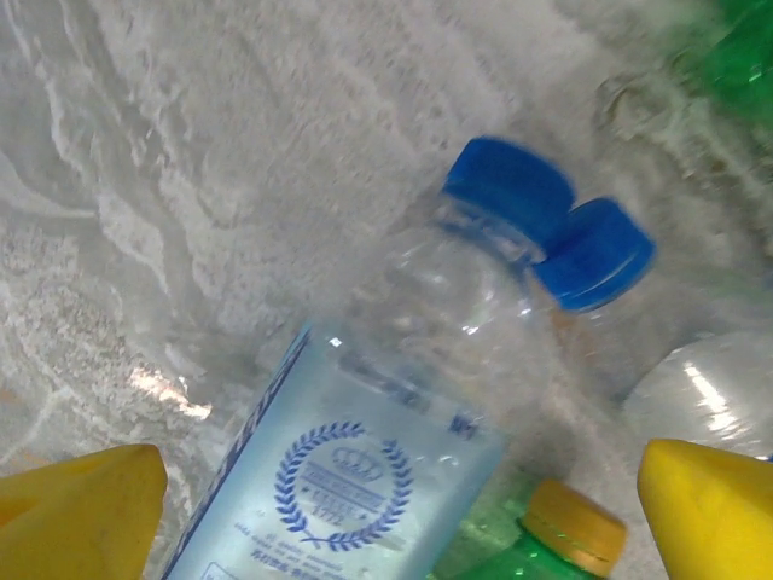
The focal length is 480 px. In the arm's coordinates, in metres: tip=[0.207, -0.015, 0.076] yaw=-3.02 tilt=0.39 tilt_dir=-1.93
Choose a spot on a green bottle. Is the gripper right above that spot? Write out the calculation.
Green bottle: pixel (573, 540)
Spot straight below the gripper: (391, 451)
Error right in the picture ~ 0.060 m
Error up in the picture ~ -0.047 m
Picture right, in the arm's axes = (cos(yaw), sin(yaw)) = (cos(-3.02), sin(-3.02)) = (-0.993, -0.121)
Picture up, in the arm's axes = (-sin(yaw), cos(yaw)) = (0.121, -0.993)
Move = error right * picture right + error up * picture up = 0.060 * (-0.993, -0.121) + (-0.047) * (0.121, -0.993) = (-0.065, 0.039) m
Goal = tip + move = (0.207, -0.015) + (-0.065, 0.039) = (0.142, 0.024) m
Length of the move = sqrt((-0.065)**2 + 0.039**2) = 0.076 m
Lined up (within 0.02 m)? 0.076 >= 0.02, so no
